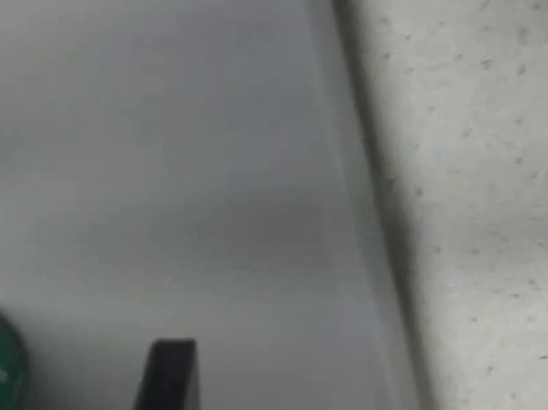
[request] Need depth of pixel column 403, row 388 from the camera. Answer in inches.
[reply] 14.8 inches, roughly.
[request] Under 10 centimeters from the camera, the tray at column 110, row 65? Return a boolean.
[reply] False
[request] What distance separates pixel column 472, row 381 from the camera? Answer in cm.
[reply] It's roughly 37.8 centimeters from the lens.
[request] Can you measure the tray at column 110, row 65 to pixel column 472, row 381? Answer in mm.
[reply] Around 184 millimeters.
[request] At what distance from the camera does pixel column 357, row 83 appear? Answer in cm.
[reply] It's about 32.4 centimeters away.
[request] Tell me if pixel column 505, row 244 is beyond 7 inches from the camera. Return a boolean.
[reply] True
